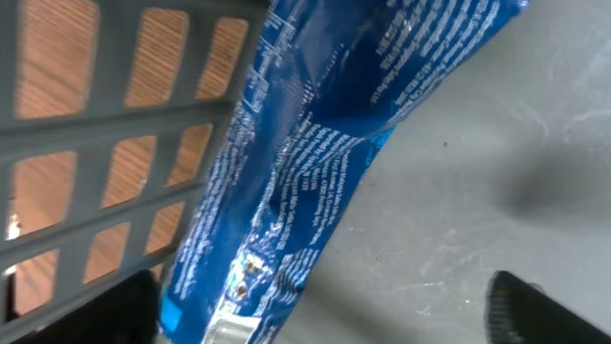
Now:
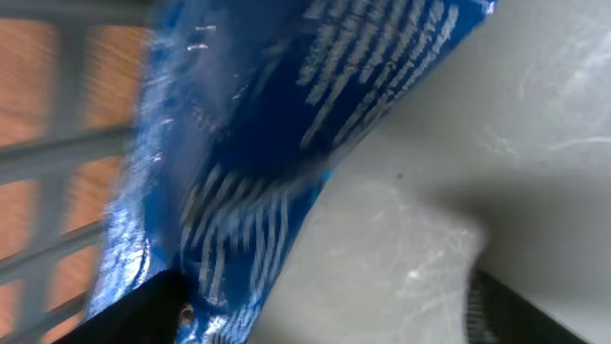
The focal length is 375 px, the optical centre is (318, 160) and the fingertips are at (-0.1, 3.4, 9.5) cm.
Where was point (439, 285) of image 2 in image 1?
[476, 240]
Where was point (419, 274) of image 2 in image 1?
[459, 231]
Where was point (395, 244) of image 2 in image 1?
[438, 205]
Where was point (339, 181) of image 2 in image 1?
[392, 150]
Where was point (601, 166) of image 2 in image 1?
out of view
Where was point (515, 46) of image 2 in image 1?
[545, 35]
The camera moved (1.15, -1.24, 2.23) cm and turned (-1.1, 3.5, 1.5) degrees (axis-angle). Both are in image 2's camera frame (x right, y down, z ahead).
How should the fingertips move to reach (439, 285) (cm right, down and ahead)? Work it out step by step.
Same point in image 1: (476, 240)
Lens distortion: small
Without the rotation = (476, 240) rotated by (1.1, -3.5, -1.5) degrees = (451, 227)
Disparity in y = 227 − 285 = -58 px
Pixels from centre = 227 − 160 = 67 px
Depth = (focal length × move down − pixels from centre × move ahead) ÷ disparity = (375 × (-1.24) − 67 × 2.23) ÷ (-58) = (-465 − 149.41) ÷ (-58) = -614.41 ÷ (-58) = 10.6 cm
Right of the camera = (x − centre x) × depth ÷ focal length = (439 − 318) × 10.6 ÷ 375 = 3.4 cm
Down from the camera = (y − centre y) × depth ÷ focal length = (285 − 160) × 10.6 ÷ 375 = 3.5 cm
From the fingertips = (right, down, depth) − fingertips = (3.4, 3.5, 10.6) − (-0.1, 3.4, 9.5) = (3.5, 0.1, 1.1) cm
Would closing now pinch that exact spot? maybe
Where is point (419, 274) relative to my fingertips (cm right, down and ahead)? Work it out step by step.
Same point in image 1: (459, 231)
Lens distortion: small
Without the rotation = (459, 231) rotated by (1.1, -3.5, -1.5) degrees = (435, 219)
Disparity in y = 219 − 274 = -55 px
Pixels from centre = 219 − 160 = 59 px
Depth = (focal length × move down − pixels from centre × move ahead) ÷ disparity = (375 × (-1.24) − 59 × 2.23) ÷ (-55) = (-465 − 131.57) ÷ (-55) = -596.57 ÷ (-55) = 10.8 cm
Right of the camera = (x − centre x) × depth ÷ focal length = (419 − 318) × 10.8 ÷ 375 = 2.9 cm
Down from the camera = (y − centre y) × depth ÷ focal length = (274 − 160) × 10.8 ÷ 375 = 3.3 cm
From the fingertips = (right, down, depth) − fingertips = (2.9, 3.3, 10.8) − (-0.1, 3.4, 9.5) = (3.0, -0.1, 1.3) cm
Would closing now pinch that exact spot? maybe
